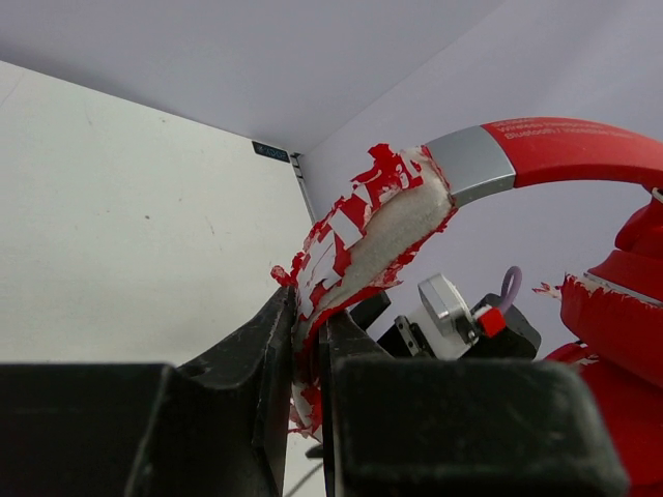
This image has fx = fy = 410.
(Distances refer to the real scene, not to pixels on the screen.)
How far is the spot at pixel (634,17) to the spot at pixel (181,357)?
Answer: Looks like 32.7 in.
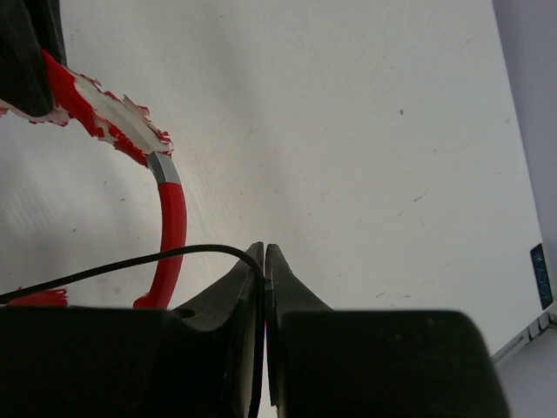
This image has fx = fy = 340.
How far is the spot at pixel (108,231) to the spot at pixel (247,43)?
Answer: Looks like 8.9 in.
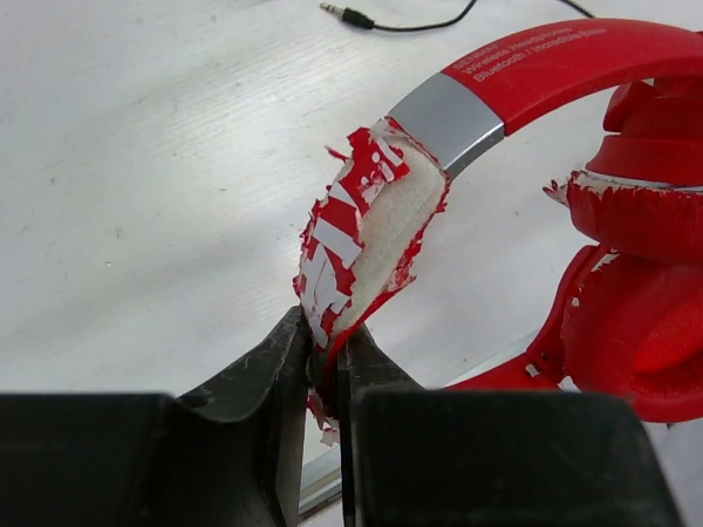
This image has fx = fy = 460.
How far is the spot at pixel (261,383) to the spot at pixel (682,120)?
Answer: Looks like 5.2 in.
